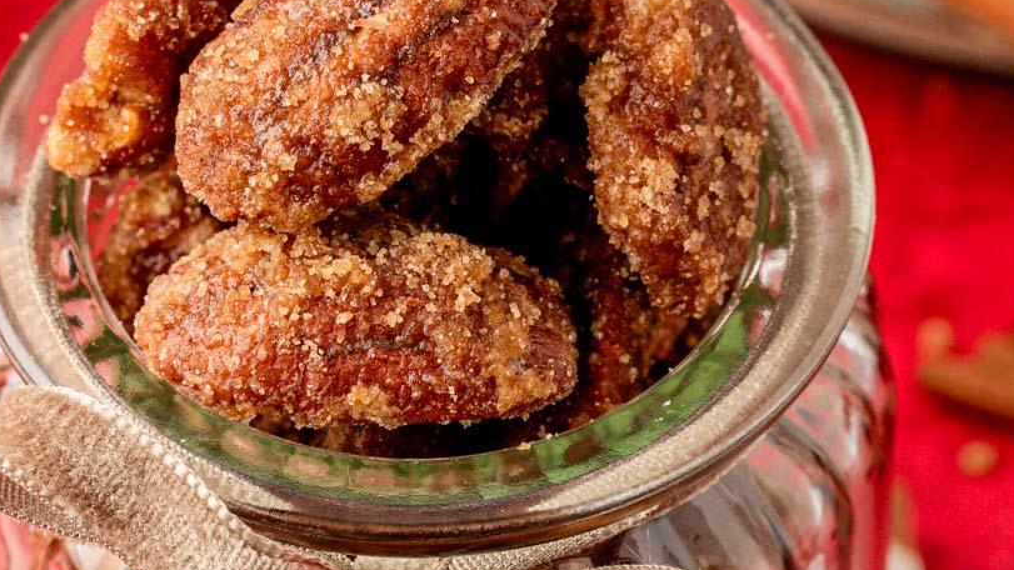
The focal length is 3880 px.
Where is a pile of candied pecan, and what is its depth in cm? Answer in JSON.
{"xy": [416, 161], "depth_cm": 29.1}
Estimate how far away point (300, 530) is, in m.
0.294
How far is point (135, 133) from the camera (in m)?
0.300
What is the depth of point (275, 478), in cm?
29.2
